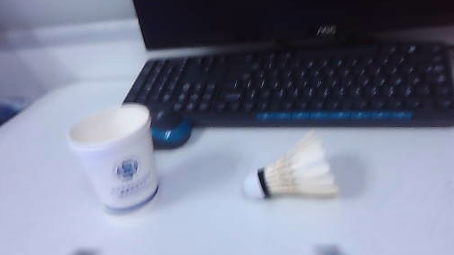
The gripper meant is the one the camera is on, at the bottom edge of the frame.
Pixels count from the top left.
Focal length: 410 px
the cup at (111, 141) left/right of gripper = Left.
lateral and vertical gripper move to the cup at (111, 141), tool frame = Left by 11.4 cm / down by 13.6 cm.
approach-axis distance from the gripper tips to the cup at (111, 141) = 21.1 cm.
